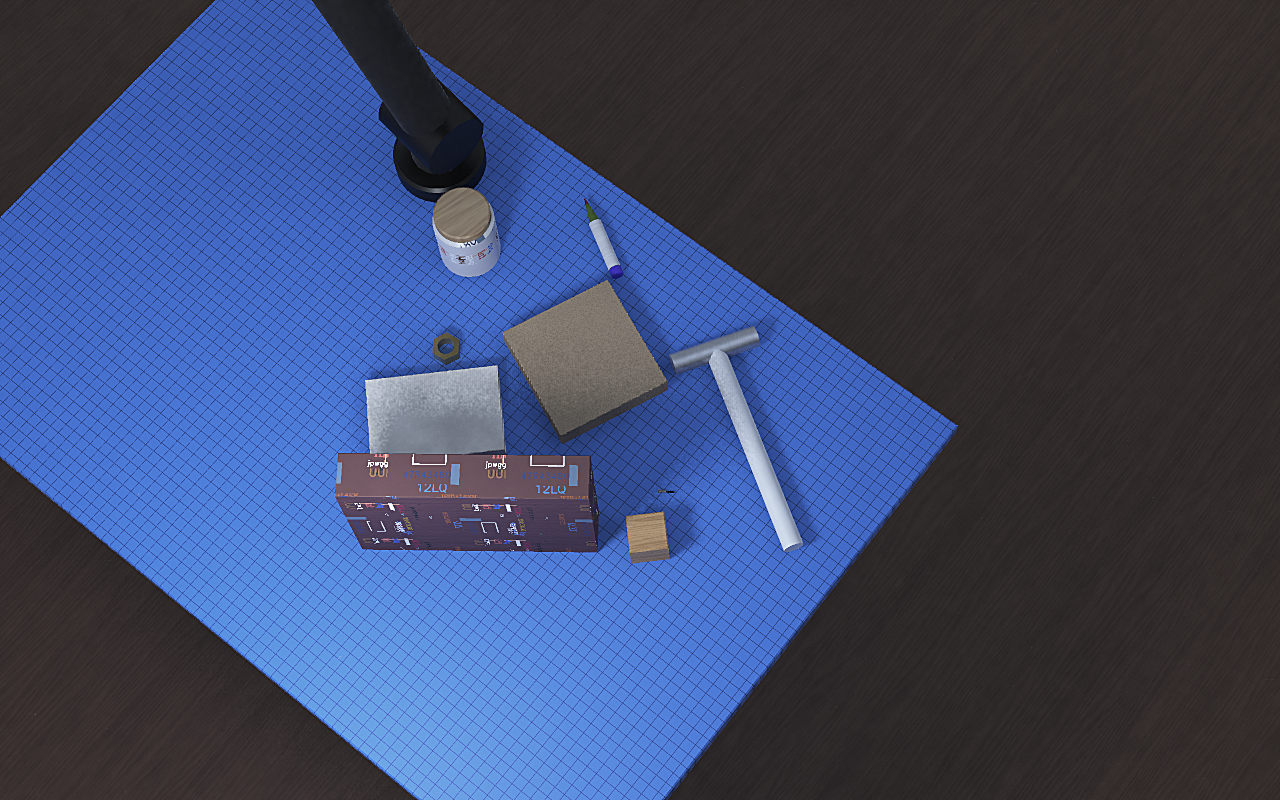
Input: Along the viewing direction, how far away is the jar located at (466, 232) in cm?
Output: 250
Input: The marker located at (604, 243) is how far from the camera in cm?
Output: 259
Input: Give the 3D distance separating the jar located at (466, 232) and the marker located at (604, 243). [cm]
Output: 19
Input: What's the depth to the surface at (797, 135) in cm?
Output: 337
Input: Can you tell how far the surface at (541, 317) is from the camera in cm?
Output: 254
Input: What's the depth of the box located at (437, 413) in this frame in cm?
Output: 250
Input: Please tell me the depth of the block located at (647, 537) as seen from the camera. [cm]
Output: 242
